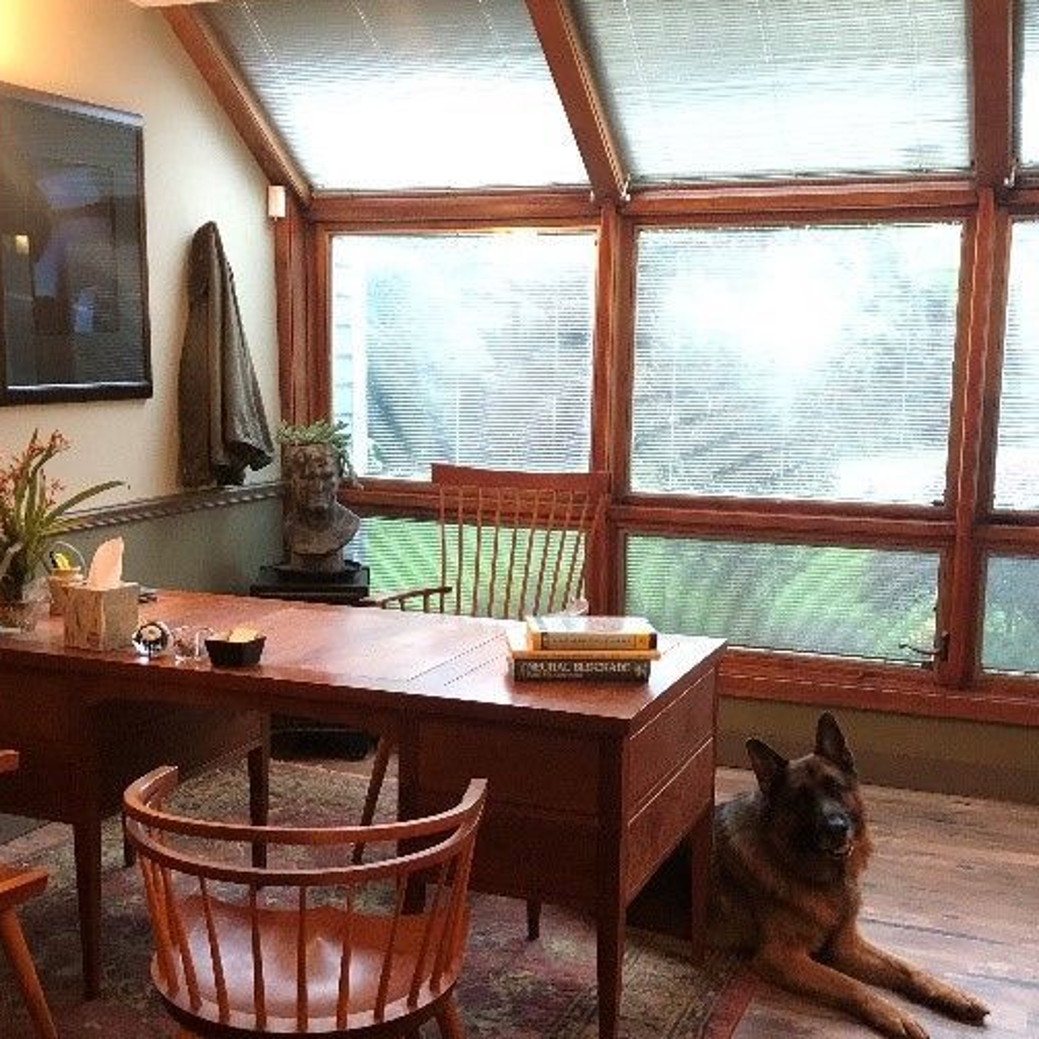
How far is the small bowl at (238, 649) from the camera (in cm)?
267.8
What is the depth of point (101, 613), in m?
2.838
